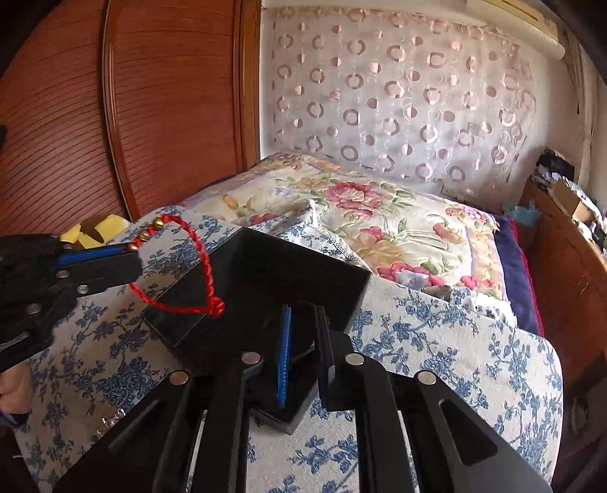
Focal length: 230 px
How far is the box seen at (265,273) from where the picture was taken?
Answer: Maybe 22.5 cm.
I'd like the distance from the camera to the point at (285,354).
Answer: Approximately 8.4 cm.
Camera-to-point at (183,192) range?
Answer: 95.7 cm, roughly.
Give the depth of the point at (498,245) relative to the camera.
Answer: The point at (498,245) sits about 79.1 cm away.
